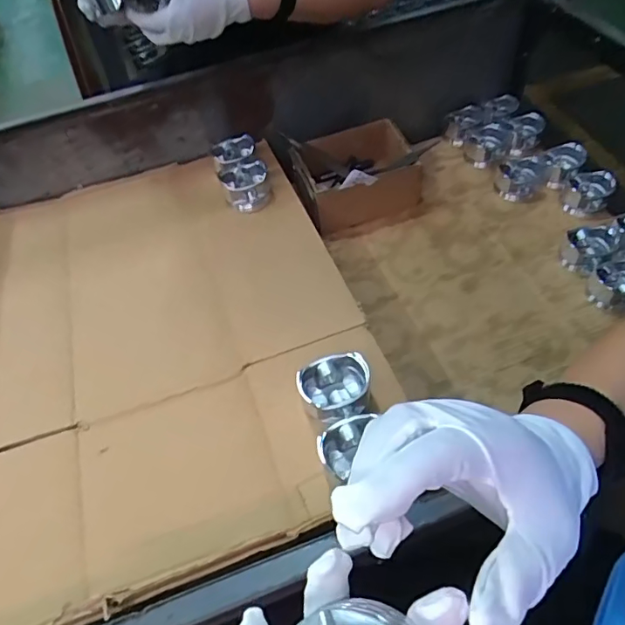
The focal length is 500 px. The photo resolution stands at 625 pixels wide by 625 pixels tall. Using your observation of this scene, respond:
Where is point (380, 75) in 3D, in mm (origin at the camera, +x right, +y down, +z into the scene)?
(116, -408, 858)

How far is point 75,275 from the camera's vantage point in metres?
0.732

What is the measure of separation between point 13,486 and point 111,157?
52.4 centimetres

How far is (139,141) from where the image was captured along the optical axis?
2.644 feet

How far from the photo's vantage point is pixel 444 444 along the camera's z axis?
21.1 centimetres

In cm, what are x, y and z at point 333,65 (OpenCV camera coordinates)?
(3.4, -39.8, 80.3)

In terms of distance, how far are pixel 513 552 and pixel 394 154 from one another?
0.823 metres

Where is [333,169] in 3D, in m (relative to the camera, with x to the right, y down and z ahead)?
(0.037, -0.255, 0.893)

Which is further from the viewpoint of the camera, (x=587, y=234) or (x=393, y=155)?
(x=393, y=155)

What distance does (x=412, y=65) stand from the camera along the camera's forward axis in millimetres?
869

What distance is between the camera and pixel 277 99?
864mm

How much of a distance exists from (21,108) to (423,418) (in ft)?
6.241

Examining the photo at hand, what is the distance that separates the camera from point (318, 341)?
618 mm

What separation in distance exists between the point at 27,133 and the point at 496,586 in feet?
2.693

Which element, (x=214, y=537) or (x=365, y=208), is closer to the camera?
(x=214, y=537)

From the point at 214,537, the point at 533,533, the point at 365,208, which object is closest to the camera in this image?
the point at 533,533

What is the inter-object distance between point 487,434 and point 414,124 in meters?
0.842

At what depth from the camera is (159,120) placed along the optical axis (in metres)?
0.786

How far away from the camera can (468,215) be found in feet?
2.827

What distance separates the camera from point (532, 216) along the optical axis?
867 millimetres

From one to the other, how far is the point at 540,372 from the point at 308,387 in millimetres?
343

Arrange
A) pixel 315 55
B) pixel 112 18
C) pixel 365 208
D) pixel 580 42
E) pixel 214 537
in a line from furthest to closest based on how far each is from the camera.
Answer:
1. pixel 580 42
2. pixel 365 208
3. pixel 315 55
4. pixel 112 18
5. pixel 214 537

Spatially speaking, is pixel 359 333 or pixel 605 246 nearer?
pixel 359 333
